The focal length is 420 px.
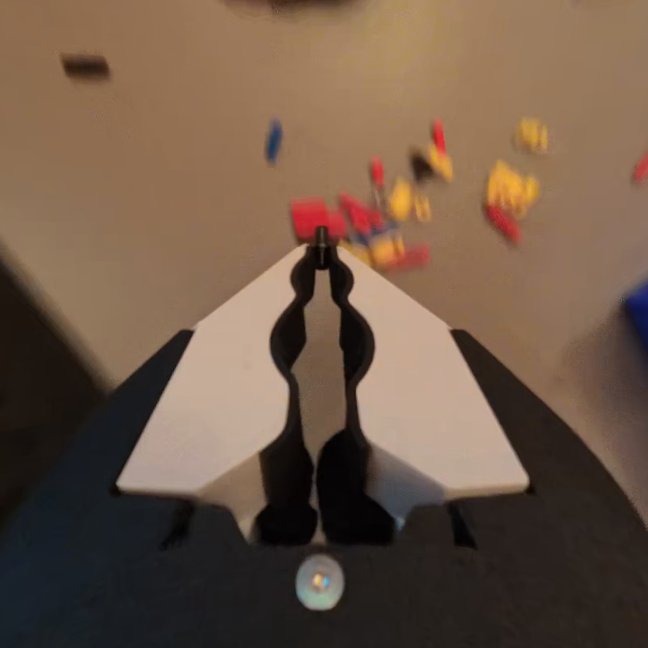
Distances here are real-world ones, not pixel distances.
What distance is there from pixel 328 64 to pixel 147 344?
151 millimetres

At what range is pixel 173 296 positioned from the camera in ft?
0.62

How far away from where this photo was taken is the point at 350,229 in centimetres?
19.5

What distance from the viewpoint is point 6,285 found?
17.3 cm

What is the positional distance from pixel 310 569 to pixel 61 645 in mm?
27

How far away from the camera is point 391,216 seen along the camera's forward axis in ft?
0.65

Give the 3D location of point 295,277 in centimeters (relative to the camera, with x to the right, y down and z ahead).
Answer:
(-0.8, -1.4, 11.6)

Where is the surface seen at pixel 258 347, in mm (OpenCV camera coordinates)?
(-14, 4, 91)

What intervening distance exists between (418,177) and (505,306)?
0.268 feet

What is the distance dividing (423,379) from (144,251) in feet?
0.49

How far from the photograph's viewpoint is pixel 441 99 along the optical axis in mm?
190

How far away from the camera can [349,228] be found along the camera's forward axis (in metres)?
0.20

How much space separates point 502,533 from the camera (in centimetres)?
6.0

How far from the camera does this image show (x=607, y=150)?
0.21 m
